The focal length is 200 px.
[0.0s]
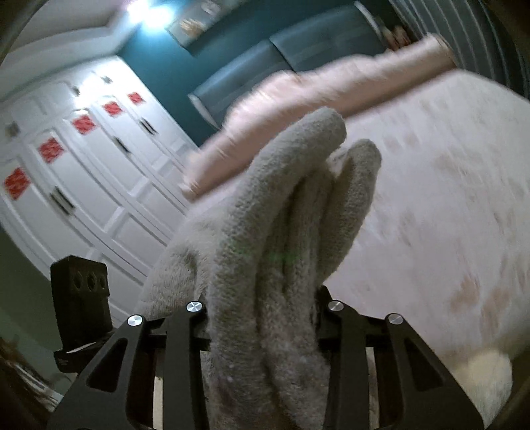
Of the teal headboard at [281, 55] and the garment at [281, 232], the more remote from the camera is the teal headboard.
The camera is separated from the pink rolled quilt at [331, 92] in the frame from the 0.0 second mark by sixty-eight centimetres.
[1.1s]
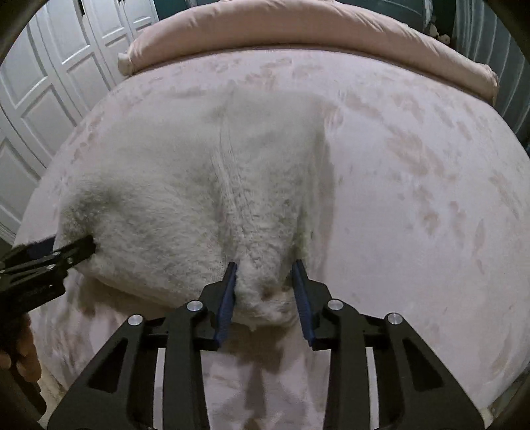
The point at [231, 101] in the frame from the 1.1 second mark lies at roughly seventeen centimetres from the camera.
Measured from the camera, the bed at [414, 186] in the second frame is eighteen centimetres away.
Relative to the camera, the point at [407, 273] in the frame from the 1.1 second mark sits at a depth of fourteen centimetres.
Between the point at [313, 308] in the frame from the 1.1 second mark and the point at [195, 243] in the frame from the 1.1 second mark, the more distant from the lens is the point at [195, 243] in the frame from the 1.1 second mark.
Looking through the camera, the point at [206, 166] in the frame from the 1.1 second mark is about thirteen centimetres away.
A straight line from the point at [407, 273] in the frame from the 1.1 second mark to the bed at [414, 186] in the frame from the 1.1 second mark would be ten centimetres long.
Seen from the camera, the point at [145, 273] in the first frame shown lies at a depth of one hundred twenty-eight centimetres.
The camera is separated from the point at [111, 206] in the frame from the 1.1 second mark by twelve centimetres.
